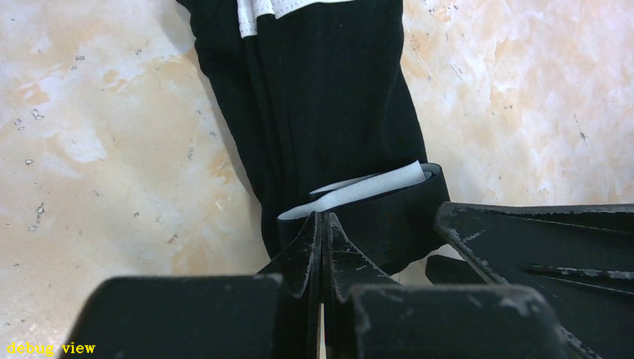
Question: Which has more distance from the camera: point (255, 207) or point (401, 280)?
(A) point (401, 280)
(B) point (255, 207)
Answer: A

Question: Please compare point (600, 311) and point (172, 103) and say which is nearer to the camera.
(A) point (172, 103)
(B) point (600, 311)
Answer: B

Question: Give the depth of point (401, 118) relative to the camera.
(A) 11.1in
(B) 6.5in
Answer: B

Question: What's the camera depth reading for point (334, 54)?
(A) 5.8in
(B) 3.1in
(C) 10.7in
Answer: A

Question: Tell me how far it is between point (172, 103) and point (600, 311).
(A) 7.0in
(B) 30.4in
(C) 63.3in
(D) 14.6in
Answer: A

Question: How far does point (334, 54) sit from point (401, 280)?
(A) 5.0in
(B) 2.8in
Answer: A

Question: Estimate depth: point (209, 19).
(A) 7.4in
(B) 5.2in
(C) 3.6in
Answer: B

